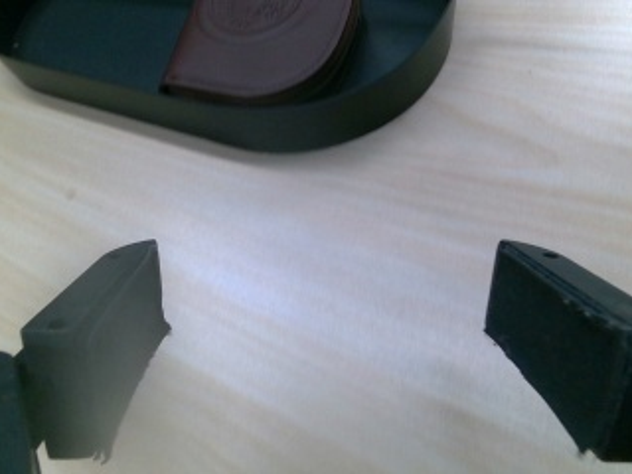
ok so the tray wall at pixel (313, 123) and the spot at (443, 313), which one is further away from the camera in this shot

tray wall at pixel (313, 123)

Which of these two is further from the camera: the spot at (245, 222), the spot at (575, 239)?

spot at (245, 222)

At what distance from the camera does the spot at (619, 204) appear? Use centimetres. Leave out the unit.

16.3

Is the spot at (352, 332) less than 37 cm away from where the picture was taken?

Yes.

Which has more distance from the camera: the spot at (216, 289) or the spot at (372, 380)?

spot at (216, 289)

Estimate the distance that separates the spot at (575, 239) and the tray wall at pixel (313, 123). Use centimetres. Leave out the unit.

10.8

